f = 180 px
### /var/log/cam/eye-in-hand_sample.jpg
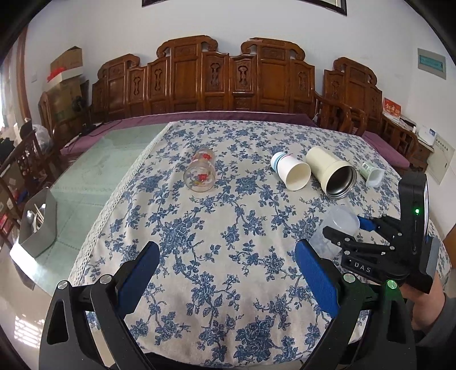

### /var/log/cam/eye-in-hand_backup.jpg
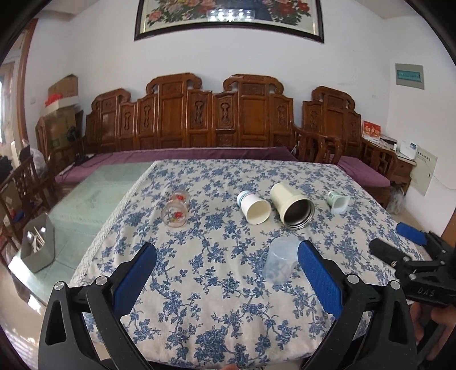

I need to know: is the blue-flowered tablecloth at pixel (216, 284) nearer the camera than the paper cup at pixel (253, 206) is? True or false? true
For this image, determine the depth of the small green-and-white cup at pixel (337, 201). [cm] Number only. 47.3
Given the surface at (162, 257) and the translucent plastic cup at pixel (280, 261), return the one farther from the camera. surface at (162, 257)
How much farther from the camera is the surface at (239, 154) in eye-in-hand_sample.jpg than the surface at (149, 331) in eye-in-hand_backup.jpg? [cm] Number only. 29.6
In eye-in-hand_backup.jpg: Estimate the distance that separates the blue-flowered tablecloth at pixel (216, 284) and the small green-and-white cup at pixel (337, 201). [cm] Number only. 43.1
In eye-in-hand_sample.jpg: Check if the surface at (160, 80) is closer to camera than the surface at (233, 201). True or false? false
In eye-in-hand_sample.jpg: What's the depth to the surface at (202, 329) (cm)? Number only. 17.6
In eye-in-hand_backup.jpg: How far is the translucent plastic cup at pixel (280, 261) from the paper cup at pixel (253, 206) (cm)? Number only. 18.4
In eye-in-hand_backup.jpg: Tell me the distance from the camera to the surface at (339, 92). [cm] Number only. 123.3
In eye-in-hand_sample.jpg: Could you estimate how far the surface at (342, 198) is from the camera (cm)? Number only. 35.8
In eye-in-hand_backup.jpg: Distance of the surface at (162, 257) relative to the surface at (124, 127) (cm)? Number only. 154.4
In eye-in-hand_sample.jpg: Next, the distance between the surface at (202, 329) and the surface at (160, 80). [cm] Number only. 160.4
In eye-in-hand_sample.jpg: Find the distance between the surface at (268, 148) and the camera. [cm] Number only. 53.5
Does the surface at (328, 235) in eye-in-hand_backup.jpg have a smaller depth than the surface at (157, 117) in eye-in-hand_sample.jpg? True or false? true
